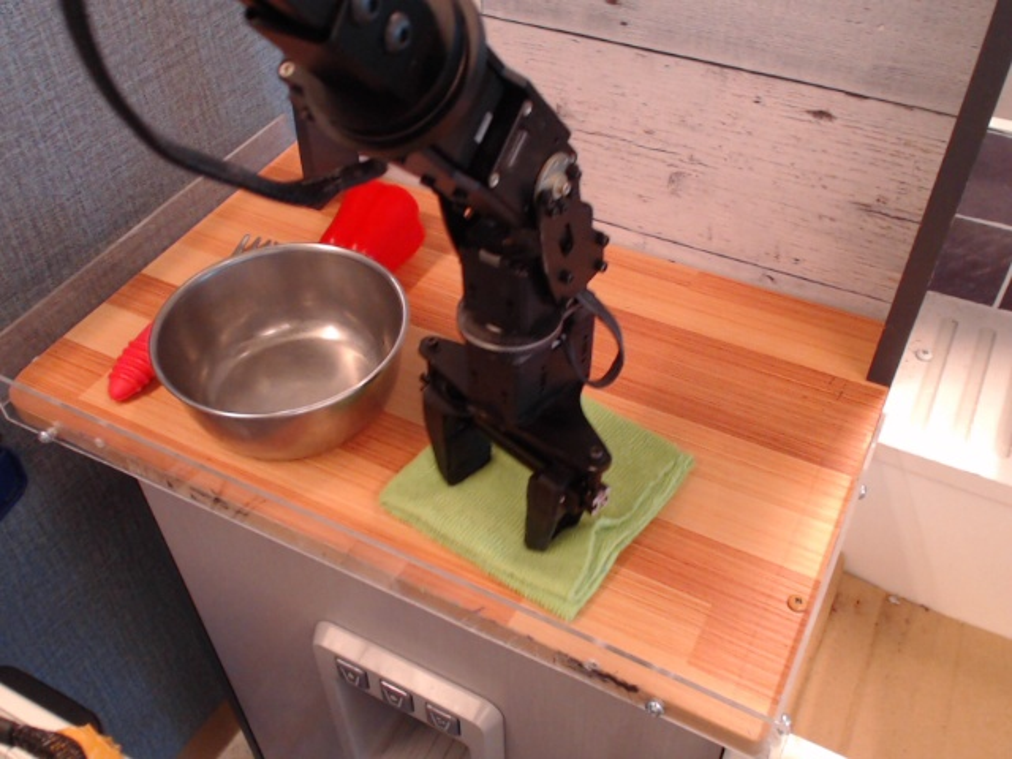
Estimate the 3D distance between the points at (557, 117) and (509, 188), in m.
0.027
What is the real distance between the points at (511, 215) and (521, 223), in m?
0.008
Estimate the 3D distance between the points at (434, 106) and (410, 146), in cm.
2.2
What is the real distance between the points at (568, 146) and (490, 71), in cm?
4.7
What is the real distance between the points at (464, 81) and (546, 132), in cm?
5.9
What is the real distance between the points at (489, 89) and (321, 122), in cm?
4.9
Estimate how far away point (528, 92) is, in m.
0.264
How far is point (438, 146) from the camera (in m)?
0.251
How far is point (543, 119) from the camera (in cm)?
27.5
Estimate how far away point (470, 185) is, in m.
0.261
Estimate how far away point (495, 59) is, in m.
0.257
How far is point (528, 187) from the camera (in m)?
0.284
